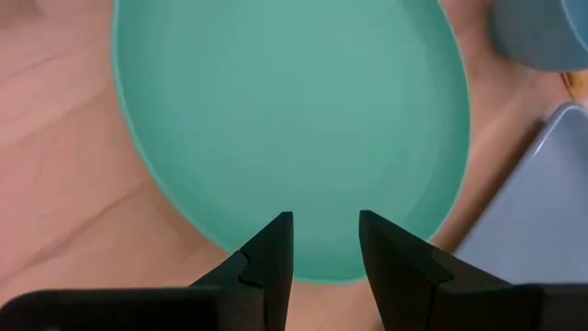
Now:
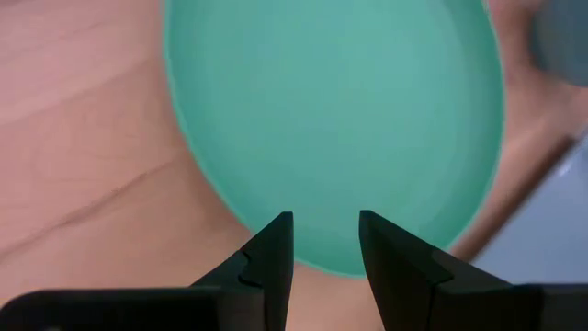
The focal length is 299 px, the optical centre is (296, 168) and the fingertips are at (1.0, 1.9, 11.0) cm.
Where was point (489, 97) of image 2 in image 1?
[453, 90]
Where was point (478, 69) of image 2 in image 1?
[439, 64]
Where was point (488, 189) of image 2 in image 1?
[460, 183]
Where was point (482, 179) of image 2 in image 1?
[454, 173]
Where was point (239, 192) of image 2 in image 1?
[208, 212]
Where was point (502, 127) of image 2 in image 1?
[468, 119]
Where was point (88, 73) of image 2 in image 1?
[44, 108]
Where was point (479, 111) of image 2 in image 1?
[445, 105]
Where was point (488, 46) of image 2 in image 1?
[446, 41]
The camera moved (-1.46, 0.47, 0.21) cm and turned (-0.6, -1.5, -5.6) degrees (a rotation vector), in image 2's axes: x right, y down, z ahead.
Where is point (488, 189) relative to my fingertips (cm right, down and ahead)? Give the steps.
Same point in image 1: (460, 183)
Lens distortion: small
With the camera's turn undone = (460, 183) rotated by (0.6, 1.5, 5.6) degrees = (468, 197)
Shift in x = 468 − 488 = -20 px
Pixels from centre = 468 − 296 = 172 px
Depth = (focal length × move right − pixels from centre × move ahead) ÷ shift = (299 × (-1.46) − 172 × 0.21) ÷ (-20) = (-436.54 − 36.12) ÷ (-20) = -472.66 ÷ (-20) = 23.6 cm
Right of the camera ≈ 15.4 cm
Down from the camera ≈ 1.7 cm
From the fingertips = (right, down, depth) − fingertips = (15.4, 1.7, 23.6) − (1.0, 1.9, 11.0) = (14.4, -0.2, 12.6) cm
If I closed now, would that point be between the fingertips? no
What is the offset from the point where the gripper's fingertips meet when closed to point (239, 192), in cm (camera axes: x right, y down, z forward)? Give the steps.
Same point in image 1: (208, 212)
Lens distortion: small
With the camera's turn undone = (208, 212) rotated by (0.6, 1.5, 5.6) degrees = (213, 200)
Shift in x = 213 − 239 = -26 px
Pixels from centre = 213 − 296 = -83 px
Depth = (focal length × move right − pixels from centre × move ahead) ÷ shift = (299 × (-1.46) − (-83) × 0.21) ÷ (-26) = (-436.54 − (-17.43)) ÷ (-26) = -419.11 ÷ (-26) = 16.1 cm
Right of the camera = (x − centre x) × depth ÷ focal length = (239 − 296) × 16.1 ÷ 299 = -3.1 cm
Down from the camera = (y − centre y) × depth ÷ focal length = (192 − 168) × 16.1 ÷ 299 = 1.3 cm
From the fingertips = (right, down, depth) − fingertips = (-3.1, 1.3, 16.1) − (1.0, 1.9, 11.0) = (-4.1, -0.6, 5.1) cm
If I closed now, would that point be between the fingertips? no
